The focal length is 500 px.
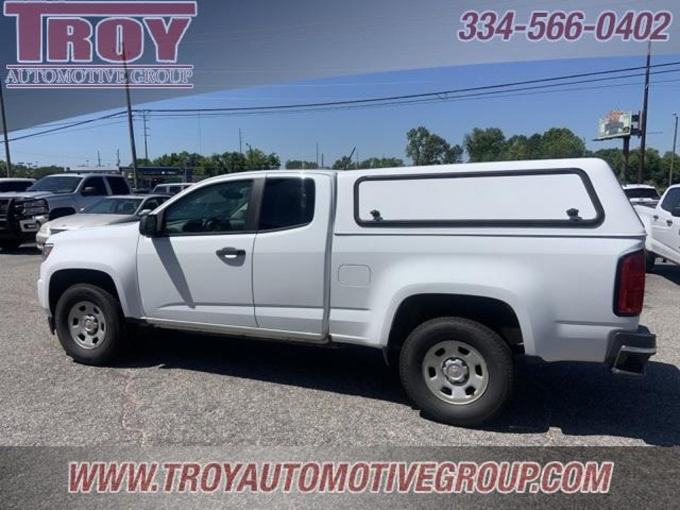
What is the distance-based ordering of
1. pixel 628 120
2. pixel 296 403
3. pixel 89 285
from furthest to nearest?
1. pixel 628 120
2. pixel 89 285
3. pixel 296 403

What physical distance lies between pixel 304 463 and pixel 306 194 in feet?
6.85

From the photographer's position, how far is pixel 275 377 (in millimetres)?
4668

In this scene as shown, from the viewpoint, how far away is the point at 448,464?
3.21 metres

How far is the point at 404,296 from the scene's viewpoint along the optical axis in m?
3.69

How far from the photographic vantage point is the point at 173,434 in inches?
141

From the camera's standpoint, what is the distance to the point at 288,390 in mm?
4371

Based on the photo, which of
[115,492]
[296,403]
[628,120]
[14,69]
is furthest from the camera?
[628,120]

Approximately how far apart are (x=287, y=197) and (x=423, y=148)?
2470 centimetres

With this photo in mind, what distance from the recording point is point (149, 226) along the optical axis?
14.9ft

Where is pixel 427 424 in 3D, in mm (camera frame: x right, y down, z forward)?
(656, 1272, 3756)

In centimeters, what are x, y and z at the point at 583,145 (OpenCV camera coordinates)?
(2366, -1068, 4862)

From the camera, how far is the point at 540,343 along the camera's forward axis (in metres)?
3.42

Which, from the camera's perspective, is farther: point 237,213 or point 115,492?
point 237,213

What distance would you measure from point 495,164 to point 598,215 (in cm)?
78

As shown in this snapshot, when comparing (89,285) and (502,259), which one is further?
(89,285)

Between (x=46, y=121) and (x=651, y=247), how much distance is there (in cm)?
3908

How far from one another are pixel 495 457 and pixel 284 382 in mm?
1993

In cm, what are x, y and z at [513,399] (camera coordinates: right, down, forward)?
(145, 122, 420)

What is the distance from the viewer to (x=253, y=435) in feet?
11.7

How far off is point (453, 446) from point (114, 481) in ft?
7.14

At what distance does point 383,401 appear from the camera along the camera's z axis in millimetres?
4172

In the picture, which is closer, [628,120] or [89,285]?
[89,285]
